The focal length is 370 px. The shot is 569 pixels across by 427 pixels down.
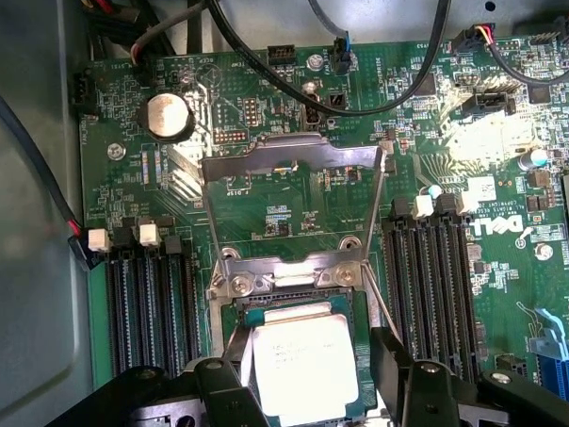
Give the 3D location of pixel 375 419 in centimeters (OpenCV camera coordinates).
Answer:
(4.0, 9.0, 15.9)

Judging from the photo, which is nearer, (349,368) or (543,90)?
(349,368)

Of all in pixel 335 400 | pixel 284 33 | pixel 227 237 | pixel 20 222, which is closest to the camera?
pixel 20 222

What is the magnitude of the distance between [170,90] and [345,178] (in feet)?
0.297

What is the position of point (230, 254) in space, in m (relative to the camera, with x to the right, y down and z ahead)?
(-0.024, 0.019, 0.167)

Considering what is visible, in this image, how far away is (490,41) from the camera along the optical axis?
0.540 feet

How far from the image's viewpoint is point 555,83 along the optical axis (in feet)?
0.543

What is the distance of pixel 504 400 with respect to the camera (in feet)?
0.280

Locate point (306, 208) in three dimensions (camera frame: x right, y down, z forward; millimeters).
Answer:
(10, -2, 171)

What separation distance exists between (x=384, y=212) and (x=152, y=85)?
12.3cm

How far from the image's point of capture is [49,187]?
142 millimetres

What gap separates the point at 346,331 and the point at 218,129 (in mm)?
106

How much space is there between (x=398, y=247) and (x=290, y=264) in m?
0.050

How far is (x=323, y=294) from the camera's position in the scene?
0.163 m

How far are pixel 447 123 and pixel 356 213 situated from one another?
6.3 centimetres

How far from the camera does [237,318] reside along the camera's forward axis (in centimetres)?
16.4

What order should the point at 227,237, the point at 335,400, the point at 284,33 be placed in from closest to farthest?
the point at 335,400
the point at 227,237
the point at 284,33

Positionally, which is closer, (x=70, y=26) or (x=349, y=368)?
(x=349, y=368)

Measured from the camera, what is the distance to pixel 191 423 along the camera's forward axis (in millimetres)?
91

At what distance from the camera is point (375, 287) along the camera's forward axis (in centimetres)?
16.7

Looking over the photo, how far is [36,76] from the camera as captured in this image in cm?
14.4

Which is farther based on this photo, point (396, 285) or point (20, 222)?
point (396, 285)
